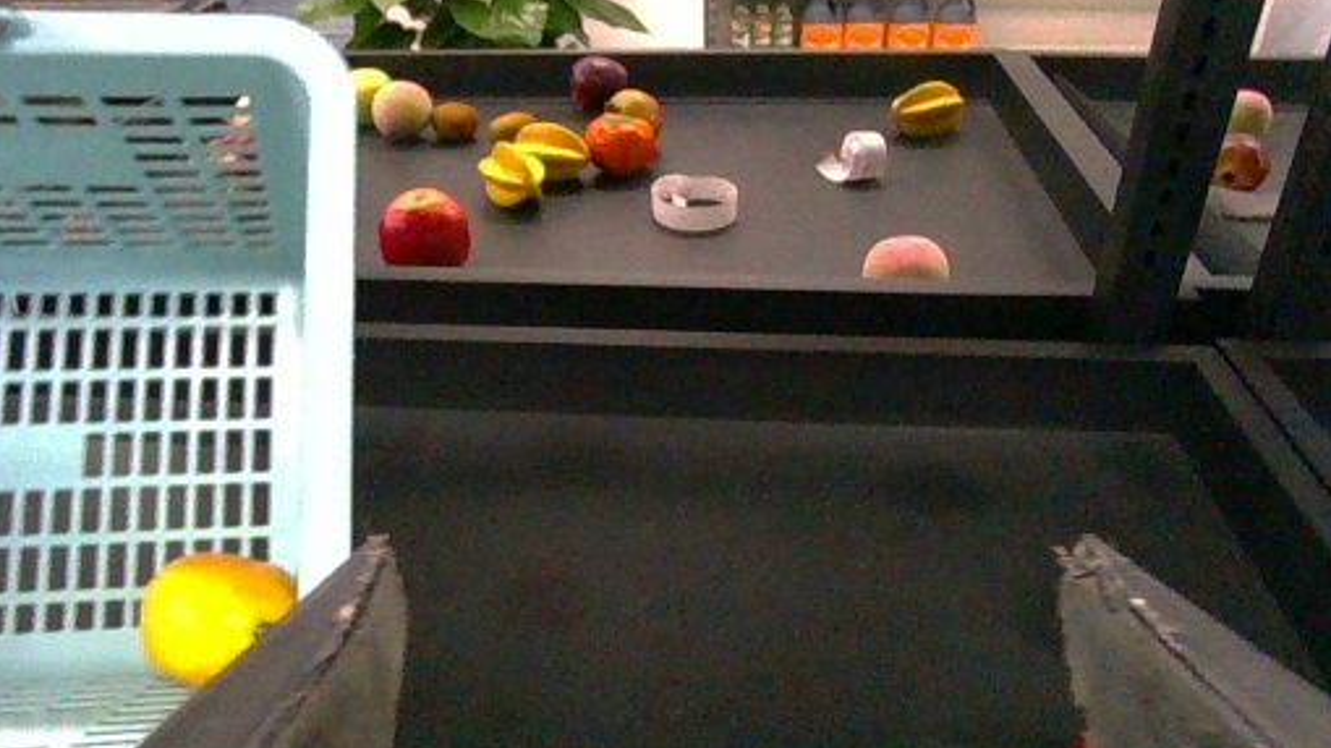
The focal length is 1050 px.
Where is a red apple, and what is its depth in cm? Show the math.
Pixel: (424, 223)
Edge pixels: (380, 227), (469, 227)
Apparent size = 469 − 380 = 89 px
True size ≈ 9.0 cm
Distance = focal length × true size / apparent size = 1050 × 9.0 / 89 = 106.2 cm
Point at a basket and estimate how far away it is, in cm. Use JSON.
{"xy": [69, 231], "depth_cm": 48.9}
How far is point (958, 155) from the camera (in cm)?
133.6
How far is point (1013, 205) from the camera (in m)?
1.208
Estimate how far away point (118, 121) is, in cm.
40.0
